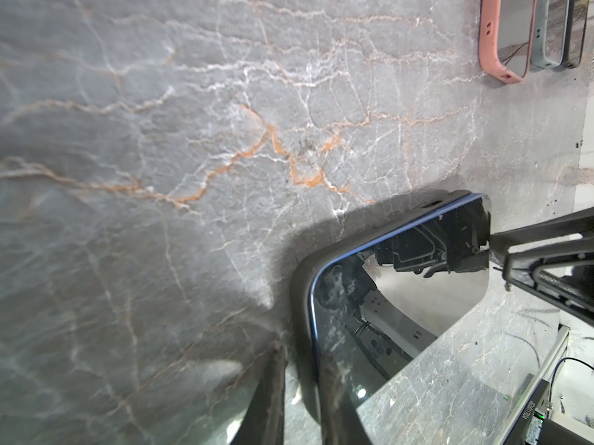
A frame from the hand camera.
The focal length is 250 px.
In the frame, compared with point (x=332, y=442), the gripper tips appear higher.
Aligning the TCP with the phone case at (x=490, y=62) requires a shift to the right.
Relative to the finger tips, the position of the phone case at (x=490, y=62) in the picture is higher.
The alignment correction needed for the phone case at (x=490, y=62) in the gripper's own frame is 13 centimetres right and 10 centimetres up.
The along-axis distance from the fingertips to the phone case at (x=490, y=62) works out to 14 centimetres.
